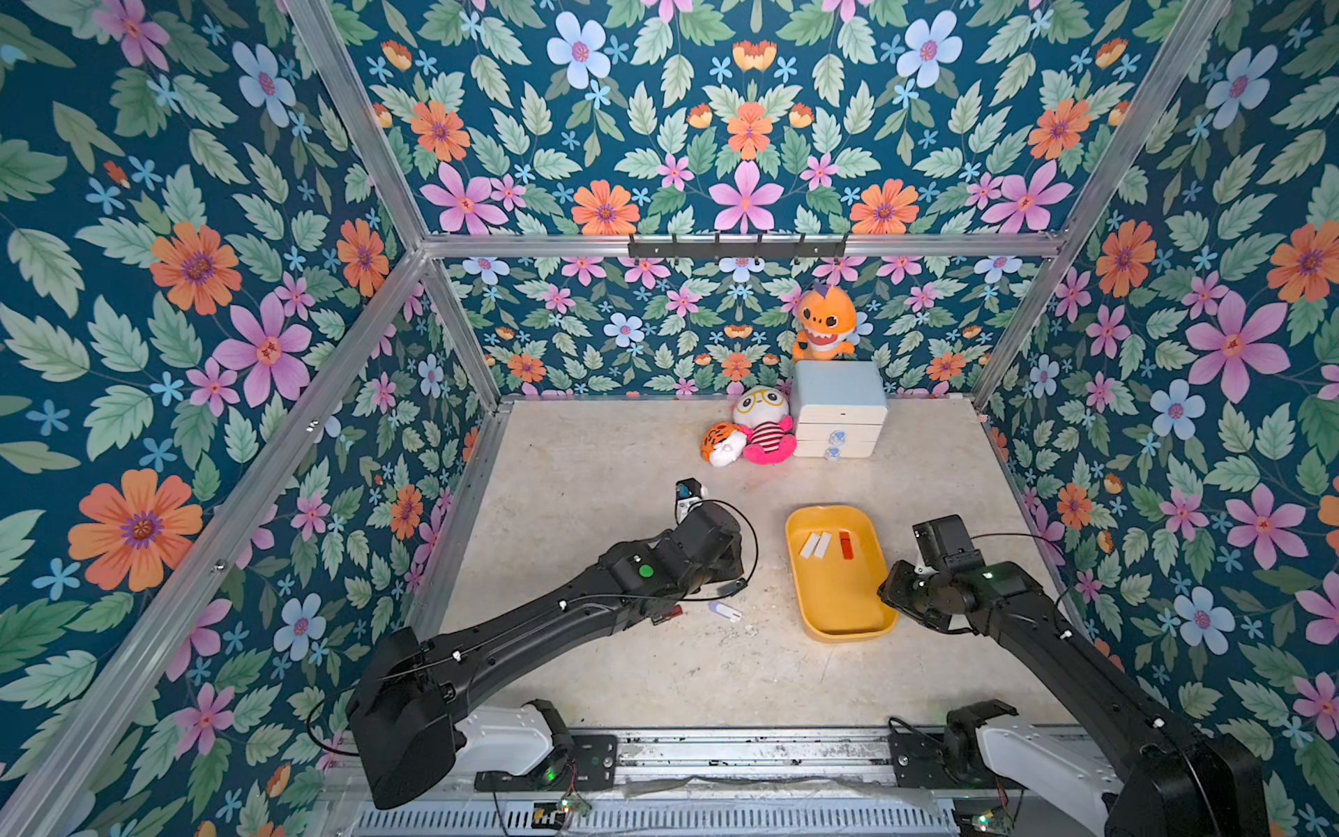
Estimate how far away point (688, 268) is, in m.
1.011
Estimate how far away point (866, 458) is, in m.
1.112
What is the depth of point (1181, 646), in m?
0.749
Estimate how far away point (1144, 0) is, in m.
0.696
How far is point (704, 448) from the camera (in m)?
1.093
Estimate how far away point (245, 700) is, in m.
0.627
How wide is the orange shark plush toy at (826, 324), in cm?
10.6
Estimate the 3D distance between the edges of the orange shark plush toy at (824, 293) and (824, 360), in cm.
14.5
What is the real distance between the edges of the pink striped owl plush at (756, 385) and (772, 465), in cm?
18.5
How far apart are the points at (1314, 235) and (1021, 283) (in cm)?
46.3
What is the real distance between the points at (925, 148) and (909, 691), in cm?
88.2
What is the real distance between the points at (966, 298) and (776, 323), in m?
0.395
